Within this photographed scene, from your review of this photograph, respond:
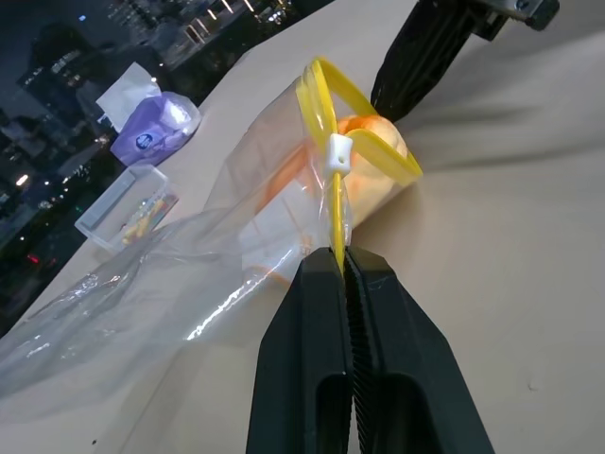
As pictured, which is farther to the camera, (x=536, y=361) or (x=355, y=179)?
(x=355, y=179)

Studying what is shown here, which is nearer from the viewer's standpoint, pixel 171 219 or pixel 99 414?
pixel 99 414

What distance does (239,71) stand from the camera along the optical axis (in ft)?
2.34

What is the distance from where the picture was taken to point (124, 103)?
588mm

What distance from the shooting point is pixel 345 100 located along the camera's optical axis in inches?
6.88

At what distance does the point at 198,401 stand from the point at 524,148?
201 mm

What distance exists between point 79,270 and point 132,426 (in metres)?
0.32

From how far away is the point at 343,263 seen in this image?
0.306ft

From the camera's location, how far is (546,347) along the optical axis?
0.379 feet

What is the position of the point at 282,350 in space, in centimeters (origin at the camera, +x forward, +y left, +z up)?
(6.5, 0.3, -2.2)

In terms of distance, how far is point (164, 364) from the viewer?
0.23 m

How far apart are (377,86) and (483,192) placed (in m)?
0.09

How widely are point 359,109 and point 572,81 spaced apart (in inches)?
4.16

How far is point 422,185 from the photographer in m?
0.20

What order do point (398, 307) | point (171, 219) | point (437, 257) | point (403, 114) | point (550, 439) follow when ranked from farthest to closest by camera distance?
point (171, 219)
point (403, 114)
point (437, 257)
point (550, 439)
point (398, 307)

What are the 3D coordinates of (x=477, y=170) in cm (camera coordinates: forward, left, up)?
(18.0, -8.7, 2.7)

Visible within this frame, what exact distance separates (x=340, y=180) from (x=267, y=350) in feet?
0.17

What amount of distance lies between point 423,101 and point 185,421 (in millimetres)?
233

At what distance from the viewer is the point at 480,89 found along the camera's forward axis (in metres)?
0.22

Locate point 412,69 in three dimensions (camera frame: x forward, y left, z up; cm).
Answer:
(19.9, -6.0, 8.4)

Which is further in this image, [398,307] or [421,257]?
[421,257]

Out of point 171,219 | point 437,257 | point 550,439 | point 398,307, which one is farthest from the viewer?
point 171,219

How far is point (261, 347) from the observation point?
0.222ft
